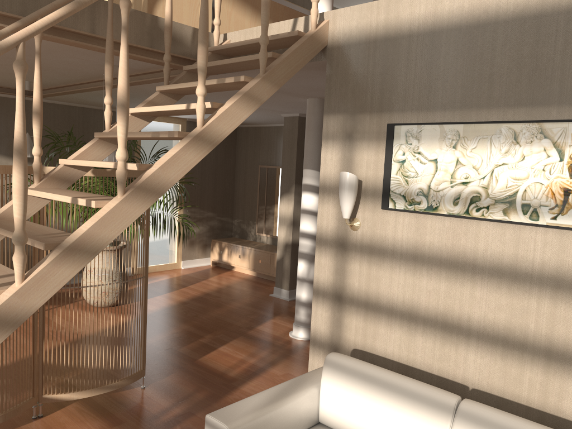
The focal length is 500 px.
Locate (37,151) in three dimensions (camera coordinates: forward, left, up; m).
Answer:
(2.78, 1.40, 0.36)

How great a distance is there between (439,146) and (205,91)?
1.25 m

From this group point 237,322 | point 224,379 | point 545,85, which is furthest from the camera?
point 237,322

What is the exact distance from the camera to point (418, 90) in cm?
270

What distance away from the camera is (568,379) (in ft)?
7.38

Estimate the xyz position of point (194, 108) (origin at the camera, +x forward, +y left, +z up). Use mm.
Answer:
(2682, 497, 573)

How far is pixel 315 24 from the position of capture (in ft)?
9.91

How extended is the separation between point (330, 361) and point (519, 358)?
924 millimetres

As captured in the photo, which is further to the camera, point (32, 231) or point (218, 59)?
point (218, 59)

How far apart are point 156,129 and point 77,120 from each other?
1.21 metres

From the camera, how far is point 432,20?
2632 millimetres

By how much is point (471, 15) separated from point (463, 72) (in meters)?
0.28

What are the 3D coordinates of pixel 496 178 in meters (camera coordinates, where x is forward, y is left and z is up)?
(2.42, -1.03, 0.18)

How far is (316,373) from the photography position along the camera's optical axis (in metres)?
2.77

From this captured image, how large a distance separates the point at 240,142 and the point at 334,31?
5611 millimetres

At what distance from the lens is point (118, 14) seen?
10.5ft

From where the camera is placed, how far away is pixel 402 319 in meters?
2.81

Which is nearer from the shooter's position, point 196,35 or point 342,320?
point 342,320

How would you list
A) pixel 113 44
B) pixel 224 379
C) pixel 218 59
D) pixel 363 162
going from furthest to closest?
pixel 224 379 → pixel 218 59 → pixel 113 44 → pixel 363 162

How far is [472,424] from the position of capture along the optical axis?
2.10 m

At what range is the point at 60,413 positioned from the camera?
332cm

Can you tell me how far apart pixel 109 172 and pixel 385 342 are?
2065 mm

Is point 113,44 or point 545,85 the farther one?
point 113,44
